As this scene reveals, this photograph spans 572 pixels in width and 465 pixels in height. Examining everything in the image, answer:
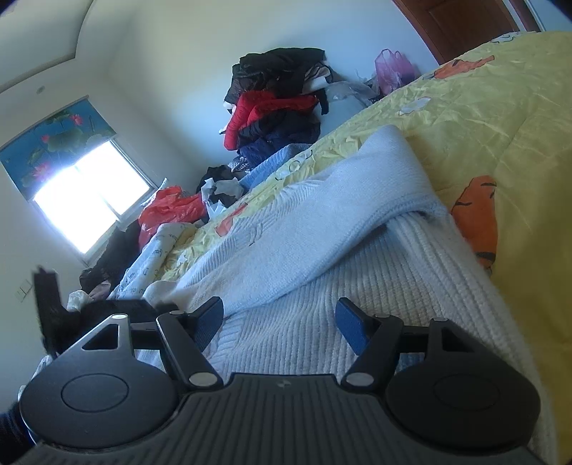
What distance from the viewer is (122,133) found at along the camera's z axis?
228.3 centimetres

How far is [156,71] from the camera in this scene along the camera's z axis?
2.13 meters

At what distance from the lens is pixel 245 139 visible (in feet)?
5.30

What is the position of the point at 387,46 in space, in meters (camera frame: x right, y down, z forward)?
(0.776, -1.424, 1.482)

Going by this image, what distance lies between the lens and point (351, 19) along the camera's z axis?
142.4 cm

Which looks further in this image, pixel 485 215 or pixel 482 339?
pixel 485 215

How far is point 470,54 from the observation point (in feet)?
1.07

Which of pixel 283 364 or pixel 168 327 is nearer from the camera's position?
pixel 168 327

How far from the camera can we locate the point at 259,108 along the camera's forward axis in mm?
1450

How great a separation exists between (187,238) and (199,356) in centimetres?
77.9

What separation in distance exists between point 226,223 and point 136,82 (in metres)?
2.87

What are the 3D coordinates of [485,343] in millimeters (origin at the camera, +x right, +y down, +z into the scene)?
(69, 36, 66)

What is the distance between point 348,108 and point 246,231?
1.40 metres

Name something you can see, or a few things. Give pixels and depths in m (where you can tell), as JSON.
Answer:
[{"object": "sleeve", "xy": [357, 193], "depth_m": 0.211}, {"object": "window", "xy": [85, 204]}]

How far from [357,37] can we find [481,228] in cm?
208.9

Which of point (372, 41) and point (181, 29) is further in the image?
point (181, 29)

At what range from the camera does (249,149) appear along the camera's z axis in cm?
158.9

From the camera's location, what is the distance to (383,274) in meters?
0.15
